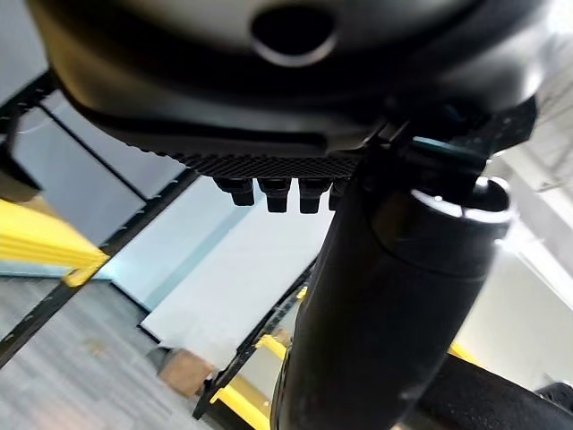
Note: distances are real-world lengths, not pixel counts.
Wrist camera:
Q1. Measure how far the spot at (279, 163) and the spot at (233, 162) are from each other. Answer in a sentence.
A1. The spot at (279, 163) and the spot at (233, 162) sit about 1.5cm from each other.

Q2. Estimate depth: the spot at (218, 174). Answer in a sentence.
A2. The spot at (218, 174) appears at a camera distance of 9.2cm.

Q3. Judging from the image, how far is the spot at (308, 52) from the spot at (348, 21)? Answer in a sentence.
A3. The direct distance between the spot at (308, 52) and the spot at (348, 21) works out to 0.8cm.

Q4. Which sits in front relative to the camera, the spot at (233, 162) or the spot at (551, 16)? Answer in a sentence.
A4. The spot at (233, 162) and the spot at (551, 16) differ in depth, and the closer of them is the spot at (551, 16).

